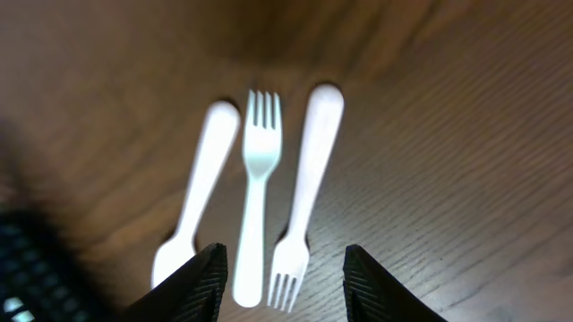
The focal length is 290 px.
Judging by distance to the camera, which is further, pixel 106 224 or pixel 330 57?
pixel 106 224

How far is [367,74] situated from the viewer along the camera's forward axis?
183 mm

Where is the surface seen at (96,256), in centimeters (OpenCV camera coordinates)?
(-15.7, 8.1, 24.0)

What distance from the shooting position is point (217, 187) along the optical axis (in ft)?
0.698

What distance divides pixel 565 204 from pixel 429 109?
4.04 inches

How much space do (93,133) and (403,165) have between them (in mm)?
227

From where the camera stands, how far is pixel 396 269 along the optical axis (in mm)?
203

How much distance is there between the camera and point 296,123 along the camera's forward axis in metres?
0.196

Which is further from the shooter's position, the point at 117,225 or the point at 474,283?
the point at 117,225

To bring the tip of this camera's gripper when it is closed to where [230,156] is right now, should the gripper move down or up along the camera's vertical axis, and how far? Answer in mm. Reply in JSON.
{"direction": "up", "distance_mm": 37}

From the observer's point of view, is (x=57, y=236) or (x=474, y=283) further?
(x=57, y=236)

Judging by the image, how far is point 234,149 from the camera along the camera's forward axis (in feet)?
0.674

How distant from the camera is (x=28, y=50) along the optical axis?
216 mm

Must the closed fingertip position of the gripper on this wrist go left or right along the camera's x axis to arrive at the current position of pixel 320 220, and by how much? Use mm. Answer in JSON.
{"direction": "right", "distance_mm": 26}

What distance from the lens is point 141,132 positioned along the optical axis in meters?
0.214

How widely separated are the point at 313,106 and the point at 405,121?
0.059 m

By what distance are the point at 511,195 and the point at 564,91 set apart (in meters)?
0.067

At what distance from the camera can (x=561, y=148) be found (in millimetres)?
174

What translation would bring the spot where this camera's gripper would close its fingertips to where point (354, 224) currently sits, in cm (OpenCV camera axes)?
(5.0, 1.0, 10.7)

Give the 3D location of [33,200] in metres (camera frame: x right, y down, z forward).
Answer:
(-0.209, 0.034, 0.240)

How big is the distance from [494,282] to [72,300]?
0.311 metres

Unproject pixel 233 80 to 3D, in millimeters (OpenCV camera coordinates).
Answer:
(-34, -53, 197)

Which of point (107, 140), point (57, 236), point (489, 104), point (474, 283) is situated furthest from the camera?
point (57, 236)

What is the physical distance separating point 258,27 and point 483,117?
152 mm

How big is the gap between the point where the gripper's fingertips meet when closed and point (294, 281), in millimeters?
134

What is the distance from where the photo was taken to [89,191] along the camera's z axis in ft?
0.754

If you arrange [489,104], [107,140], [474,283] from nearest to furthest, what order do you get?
1. [489,104]
2. [474,283]
3. [107,140]
